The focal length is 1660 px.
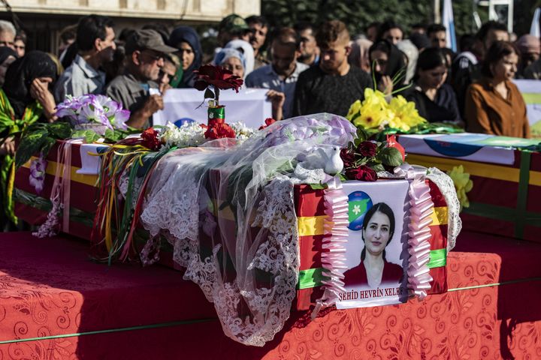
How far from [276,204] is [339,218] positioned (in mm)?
278

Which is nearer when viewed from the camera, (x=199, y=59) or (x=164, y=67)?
(x=164, y=67)

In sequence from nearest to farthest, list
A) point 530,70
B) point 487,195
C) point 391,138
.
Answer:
point 391,138 < point 487,195 < point 530,70

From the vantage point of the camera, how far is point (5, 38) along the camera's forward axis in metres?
13.4

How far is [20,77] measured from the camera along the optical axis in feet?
33.3

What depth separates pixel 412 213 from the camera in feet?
21.5

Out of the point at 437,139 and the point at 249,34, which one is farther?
the point at 249,34

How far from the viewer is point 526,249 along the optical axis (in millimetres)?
8496

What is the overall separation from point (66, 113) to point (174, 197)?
2218mm

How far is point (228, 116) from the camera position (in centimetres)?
1069

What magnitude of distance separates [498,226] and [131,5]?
46.3 ft

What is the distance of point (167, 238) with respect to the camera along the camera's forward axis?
717cm

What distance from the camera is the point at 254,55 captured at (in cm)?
1497

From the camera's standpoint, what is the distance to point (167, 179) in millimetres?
7024

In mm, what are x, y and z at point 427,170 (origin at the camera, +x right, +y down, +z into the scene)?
(645, -39, 6852)

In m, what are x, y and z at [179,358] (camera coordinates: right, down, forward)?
(-0.37, 0.72, 6.73)

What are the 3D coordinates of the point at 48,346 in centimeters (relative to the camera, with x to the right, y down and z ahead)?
(-83, 62, 622)

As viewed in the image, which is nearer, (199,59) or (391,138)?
(391,138)

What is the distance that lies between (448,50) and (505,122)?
3.70 m

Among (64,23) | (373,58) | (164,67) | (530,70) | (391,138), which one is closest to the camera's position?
(391,138)

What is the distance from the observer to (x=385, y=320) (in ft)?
24.3

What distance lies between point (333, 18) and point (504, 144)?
34.8m

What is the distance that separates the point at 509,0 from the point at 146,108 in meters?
37.4
